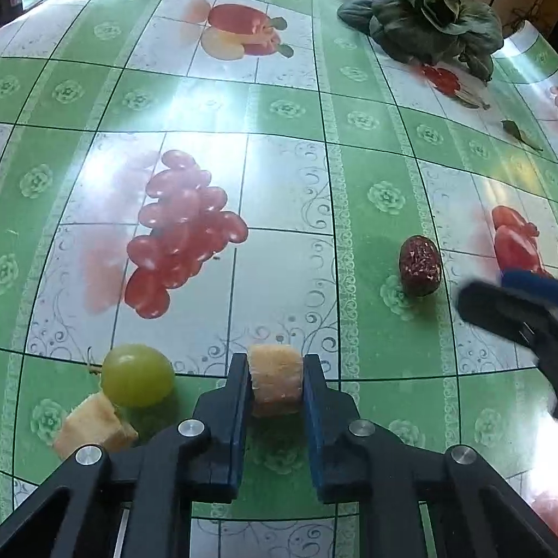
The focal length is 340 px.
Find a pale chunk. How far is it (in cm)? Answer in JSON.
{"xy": [275, 366], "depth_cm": 10.8}
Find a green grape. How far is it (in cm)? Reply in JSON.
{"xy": [136, 373], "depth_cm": 10.7}
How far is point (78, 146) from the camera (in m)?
0.165
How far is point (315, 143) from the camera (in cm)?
18.6
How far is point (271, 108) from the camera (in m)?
0.195
